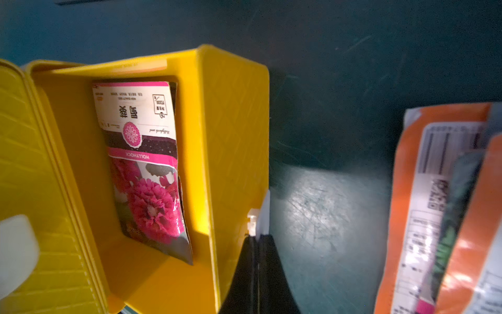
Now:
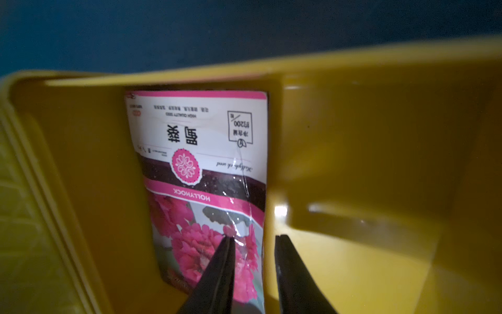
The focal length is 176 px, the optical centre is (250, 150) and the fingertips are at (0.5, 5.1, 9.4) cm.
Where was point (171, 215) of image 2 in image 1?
[125, 174]
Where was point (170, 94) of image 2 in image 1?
[119, 84]
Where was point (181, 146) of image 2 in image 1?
[128, 120]
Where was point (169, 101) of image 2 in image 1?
[119, 89]
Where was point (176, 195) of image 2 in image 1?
[127, 157]
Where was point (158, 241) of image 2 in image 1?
[118, 198]
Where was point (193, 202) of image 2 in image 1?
[139, 161]
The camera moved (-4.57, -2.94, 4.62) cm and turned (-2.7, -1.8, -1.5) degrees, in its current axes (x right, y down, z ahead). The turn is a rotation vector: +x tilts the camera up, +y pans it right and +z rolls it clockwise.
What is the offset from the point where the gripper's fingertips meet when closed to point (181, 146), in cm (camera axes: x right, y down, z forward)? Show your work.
Same point in image 1: (128, 120)
Lens distortion: small, but non-square pixels can throw off triangulation
Estimated depth ≈ 9.9 cm
Right of the camera = (x − centre x) × depth / focal length = (181 − 250) × 9.9 / 176 = -3.9 cm
Down from the camera = (y − centre y) × depth / focal length = (146 − 150) × 9.9 / 176 = -0.2 cm
From the fingertips = (right, down, depth) − fingertips = (-3.9, -0.2, 9.9) − (0.5, 5.1, 9.4) = (-4.4, -5.3, 0.5) cm
Between the fingers? no
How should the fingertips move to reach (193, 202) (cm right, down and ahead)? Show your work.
Same point in image 1: (139, 161)
Lens distortion: small
Without the rotation = (139, 161) rotated by (2.7, 1.8, 1.5) degrees = (147, 150)
Parallax in y = 150 − 202 = -52 px
Pixels from centre = 150 − 150 = 0 px
Depth = (focal length × move down − pixels from centre × move ahead) / parallax = (176 × (-2.94) − 0 × 4.62) / (-52) = (-517.44 − 0) / (-52) = -517.44 / (-52) = 10.0 cm
Right of the camera ≈ -3.2 cm
Down from the camera ≈ 2.7 cm
From the fingertips = (right, down, depth) − fingertips = (-3.2, 2.7, 10.0) − (0.5, 5.1, 9.4) = (-3.7, -2.4, 0.6) cm
Between the fingers? no
